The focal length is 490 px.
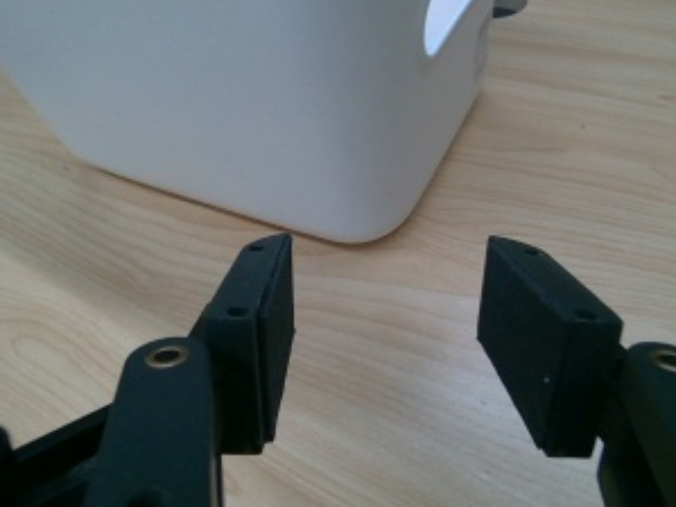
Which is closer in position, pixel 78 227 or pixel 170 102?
pixel 170 102

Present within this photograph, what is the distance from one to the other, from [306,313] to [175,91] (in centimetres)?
11.4

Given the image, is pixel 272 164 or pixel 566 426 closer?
pixel 566 426

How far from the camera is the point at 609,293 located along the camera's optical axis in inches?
8.52

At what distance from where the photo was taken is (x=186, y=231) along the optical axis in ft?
0.929

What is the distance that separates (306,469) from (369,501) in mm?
28

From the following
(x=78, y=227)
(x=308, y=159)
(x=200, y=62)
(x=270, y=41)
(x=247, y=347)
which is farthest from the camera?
(x=78, y=227)

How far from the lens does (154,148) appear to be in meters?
0.255

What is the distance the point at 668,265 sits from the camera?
219 mm

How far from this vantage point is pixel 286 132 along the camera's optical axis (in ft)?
0.654

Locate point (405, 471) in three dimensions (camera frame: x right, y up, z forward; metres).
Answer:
(0.026, -0.084, 0.187)

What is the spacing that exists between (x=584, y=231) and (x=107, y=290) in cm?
24.9

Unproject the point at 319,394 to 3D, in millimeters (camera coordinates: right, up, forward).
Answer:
(-8, -61, 211)

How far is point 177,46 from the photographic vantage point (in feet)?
0.602

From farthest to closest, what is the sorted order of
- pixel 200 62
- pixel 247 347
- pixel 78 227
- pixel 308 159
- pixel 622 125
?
pixel 78 227 → pixel 622 125 → pixel 308 159 → pixel 200 62 → pixel 247 347

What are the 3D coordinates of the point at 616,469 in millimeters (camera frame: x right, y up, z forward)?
(40, -31, 69)

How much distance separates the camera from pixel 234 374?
0.076m

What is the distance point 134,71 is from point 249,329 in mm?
176

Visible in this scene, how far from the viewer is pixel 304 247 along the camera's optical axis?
262 mm

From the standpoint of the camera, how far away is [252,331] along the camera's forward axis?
0.074 metres

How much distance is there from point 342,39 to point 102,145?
0.179 m

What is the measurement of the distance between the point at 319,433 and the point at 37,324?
0.548ft
